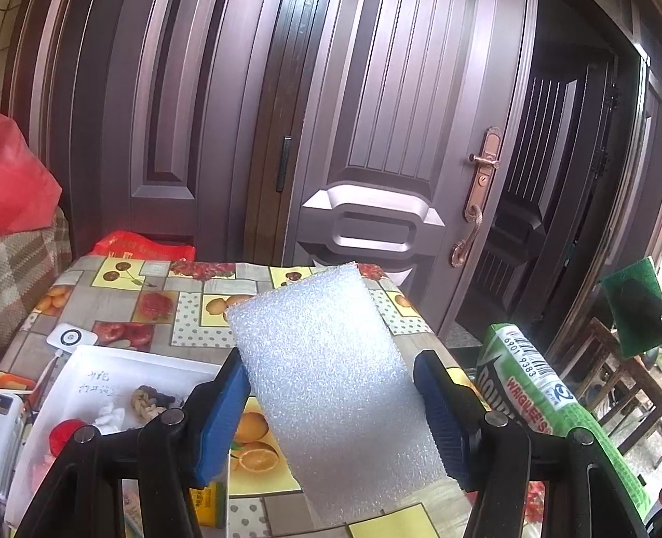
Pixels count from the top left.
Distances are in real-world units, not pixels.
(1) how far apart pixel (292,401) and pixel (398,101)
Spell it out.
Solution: ninety-eight centimetres
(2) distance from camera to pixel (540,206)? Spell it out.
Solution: one hundred fifty-four centimetres
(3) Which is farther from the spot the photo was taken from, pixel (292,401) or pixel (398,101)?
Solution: pixel (398,101)
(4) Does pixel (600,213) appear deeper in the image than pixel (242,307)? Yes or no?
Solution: yes
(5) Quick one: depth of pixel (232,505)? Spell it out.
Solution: twenty-seven centimetres
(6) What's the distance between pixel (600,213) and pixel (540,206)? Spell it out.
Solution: thirty-nine centimetres
